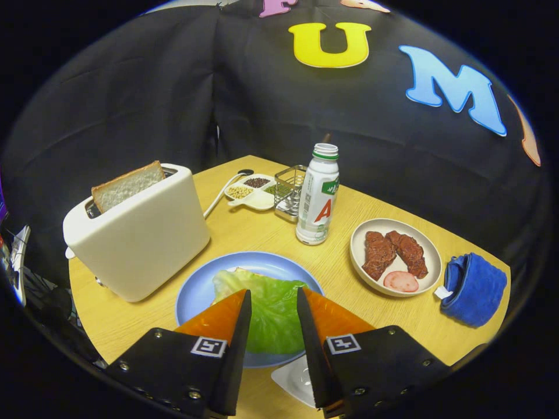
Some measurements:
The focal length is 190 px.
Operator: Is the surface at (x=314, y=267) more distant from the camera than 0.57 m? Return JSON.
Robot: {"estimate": false}
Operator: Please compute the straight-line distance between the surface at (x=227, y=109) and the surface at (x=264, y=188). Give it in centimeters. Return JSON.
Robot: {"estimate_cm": 59.4}
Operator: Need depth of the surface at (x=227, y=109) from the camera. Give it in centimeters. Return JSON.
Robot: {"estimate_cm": 78.7}
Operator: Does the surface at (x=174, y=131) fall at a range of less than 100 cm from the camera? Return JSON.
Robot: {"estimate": true}
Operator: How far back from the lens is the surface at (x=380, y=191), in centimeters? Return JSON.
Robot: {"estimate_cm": 58.2}
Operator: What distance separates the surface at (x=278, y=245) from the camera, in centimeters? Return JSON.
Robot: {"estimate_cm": 36.6}
